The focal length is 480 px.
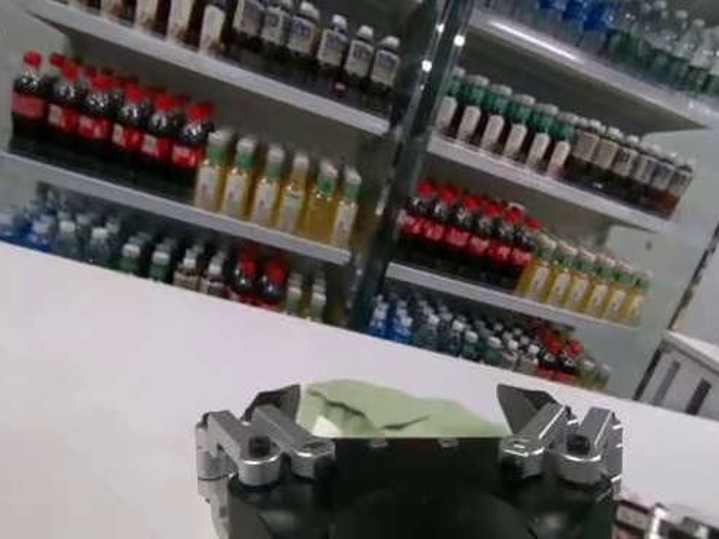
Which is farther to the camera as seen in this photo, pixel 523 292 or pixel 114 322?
pixel 523 292

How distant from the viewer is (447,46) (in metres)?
1.138

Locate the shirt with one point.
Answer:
[388, 407]

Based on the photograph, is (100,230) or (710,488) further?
(100,230)

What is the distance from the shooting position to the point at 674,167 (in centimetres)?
142.5

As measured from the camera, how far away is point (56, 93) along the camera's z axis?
112.0 centimetres

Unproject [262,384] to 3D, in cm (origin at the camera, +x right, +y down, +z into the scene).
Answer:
(-9.1, 10.9, 45.8)

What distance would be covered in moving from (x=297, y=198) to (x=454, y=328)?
595 millimetres

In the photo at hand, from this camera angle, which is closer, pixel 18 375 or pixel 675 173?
pixel 18 375

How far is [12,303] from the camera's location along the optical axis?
449mm

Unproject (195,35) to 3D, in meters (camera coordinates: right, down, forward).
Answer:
(-0.395, -0.562, 1.168)

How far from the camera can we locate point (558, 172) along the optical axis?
1382 millimetres

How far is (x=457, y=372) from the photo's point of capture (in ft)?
2.008

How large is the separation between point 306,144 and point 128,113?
518mm

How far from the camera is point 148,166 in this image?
119.5 cm

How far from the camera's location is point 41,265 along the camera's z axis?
53.0 cm

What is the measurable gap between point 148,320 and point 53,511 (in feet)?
0.790

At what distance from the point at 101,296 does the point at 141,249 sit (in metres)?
0.813
